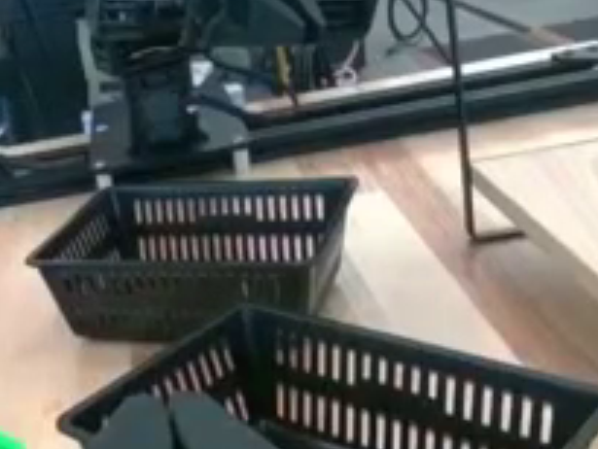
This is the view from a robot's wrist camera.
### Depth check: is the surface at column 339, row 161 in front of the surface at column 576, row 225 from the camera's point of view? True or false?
false

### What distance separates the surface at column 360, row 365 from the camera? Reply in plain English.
Somewhere near 37.9 cm.

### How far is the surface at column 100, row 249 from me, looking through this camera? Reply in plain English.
Around 57.2 cm.

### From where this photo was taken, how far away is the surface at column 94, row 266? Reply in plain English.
Close to 49.7 cm.

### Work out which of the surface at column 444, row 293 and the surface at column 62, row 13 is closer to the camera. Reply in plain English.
That would be the surface at column 444, row 293.

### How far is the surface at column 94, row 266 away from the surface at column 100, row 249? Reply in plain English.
Just about 7.7 cm.

